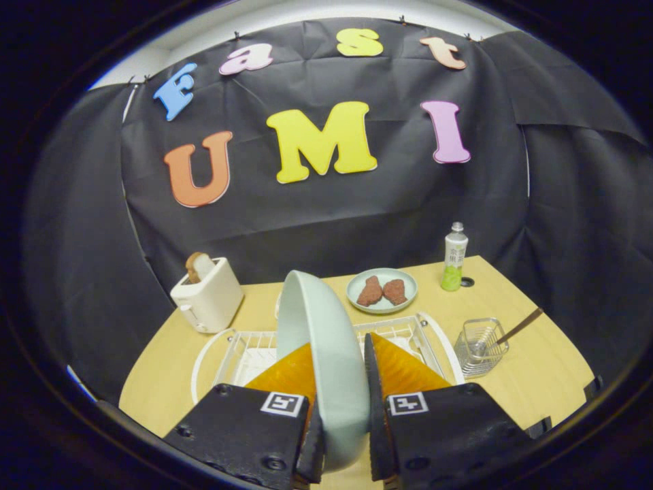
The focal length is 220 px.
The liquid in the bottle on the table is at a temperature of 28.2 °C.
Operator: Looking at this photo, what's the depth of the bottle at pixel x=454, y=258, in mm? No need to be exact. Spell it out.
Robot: Four hundred eighty-five millimetres
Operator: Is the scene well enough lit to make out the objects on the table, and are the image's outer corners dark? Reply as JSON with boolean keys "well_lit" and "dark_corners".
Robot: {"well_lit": true, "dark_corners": true}
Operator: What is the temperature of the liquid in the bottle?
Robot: 28.2 °C
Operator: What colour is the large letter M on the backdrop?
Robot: Yellow
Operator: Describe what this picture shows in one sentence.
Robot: A fisheye view shows a gripper holding a pale green dish above a wooden table with a toaster, a plate of brown food, a bottle and wire racks, in front of a black curtain with colourful letters.
